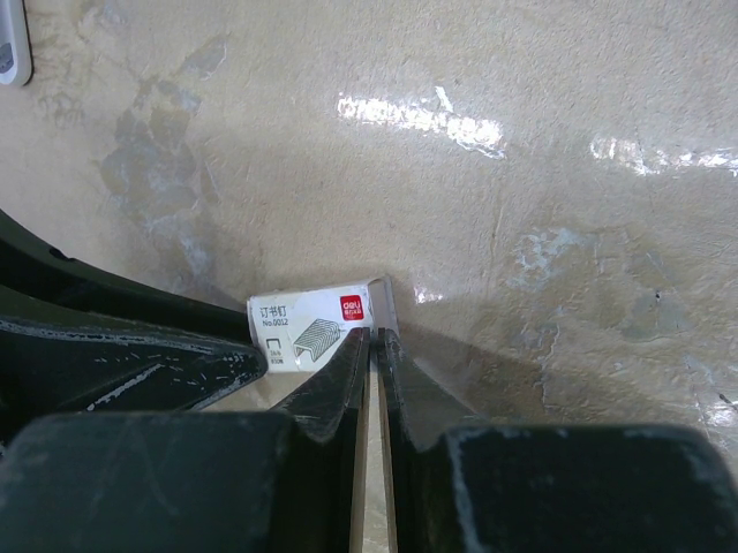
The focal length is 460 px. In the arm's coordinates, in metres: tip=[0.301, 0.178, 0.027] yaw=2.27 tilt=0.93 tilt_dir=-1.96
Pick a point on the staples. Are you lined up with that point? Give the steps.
Staples: at (313, 328)
Where the gripper would land, going straight down: (398, 330)
Gap right in the image ≈ -0.025 m
Gap up in the image ≈ 0.000 m
Image right, in the arm's axes = (cos(yaw), sin(yaw)) = (cos(2.27), sin(2.27)) = (-0.644, 0.765)
Image up, in the arm's axes = (-sin(yaw), cos(yaw)) = (-0.765, -0.644)
Move = gap right × image right + gap up × image up = -0.025 × (-0.644, 0.765) + 0.000 × (-0.765, -0.644) = (0.016, -0.019) m
Goal = tip + move = (0.301, 0.178) + (0.016, -0.019) = (0.317, 0.159) m
Distance to move = √(0.016² + (-0.019)²) = 0.025 m
Lined up (within 0.02 m)? 0.025 ≥ 0.02, so no
